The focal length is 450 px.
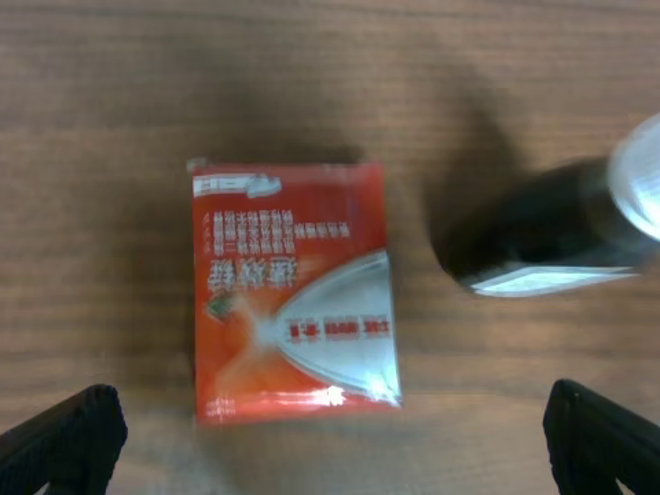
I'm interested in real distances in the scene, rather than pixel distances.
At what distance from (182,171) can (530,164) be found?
6.29 inches

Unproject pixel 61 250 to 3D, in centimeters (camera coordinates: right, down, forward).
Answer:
(-10.8, 0.1, 17.7)

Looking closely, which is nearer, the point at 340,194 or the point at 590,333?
the point at 340,194

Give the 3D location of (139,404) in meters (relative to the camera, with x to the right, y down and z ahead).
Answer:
(-0.073, 0.060, 0.168)

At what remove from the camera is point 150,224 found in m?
0.184

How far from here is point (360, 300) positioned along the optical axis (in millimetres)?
154

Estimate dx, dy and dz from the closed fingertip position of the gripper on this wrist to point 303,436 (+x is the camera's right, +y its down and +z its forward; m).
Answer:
(-0.008, 0.040, 0.078)

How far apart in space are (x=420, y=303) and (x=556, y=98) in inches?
5.00

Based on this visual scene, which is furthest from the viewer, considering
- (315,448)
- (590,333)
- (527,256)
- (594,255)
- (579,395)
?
(590,333)

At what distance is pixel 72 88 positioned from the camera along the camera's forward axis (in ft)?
0.631

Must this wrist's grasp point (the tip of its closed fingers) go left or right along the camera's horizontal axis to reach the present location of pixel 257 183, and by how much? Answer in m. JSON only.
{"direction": "left", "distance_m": 0.023}

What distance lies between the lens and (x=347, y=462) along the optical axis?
6.82 inches

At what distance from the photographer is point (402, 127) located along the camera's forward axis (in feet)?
0.683

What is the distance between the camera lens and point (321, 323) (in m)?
0.150

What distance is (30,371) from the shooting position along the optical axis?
16.6cm

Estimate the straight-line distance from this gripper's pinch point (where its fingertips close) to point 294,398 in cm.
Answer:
5.4

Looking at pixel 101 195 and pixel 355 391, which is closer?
pixel 355 391

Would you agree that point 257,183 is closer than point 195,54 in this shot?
Yes

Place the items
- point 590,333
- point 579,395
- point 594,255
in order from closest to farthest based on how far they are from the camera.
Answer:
point 579,395 → point 594,255 → point 590,333

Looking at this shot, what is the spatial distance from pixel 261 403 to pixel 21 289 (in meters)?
0.108

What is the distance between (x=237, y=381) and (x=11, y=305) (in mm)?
99

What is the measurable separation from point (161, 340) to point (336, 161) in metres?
0.105

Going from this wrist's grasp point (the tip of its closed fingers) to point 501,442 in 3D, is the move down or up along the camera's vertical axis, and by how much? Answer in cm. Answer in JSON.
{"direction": "down", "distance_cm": 4.6}

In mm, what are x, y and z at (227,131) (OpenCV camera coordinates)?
(-45, -51, 197)

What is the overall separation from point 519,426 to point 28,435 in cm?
17.7

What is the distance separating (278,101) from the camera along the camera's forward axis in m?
0.203

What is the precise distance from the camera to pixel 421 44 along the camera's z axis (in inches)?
8.65
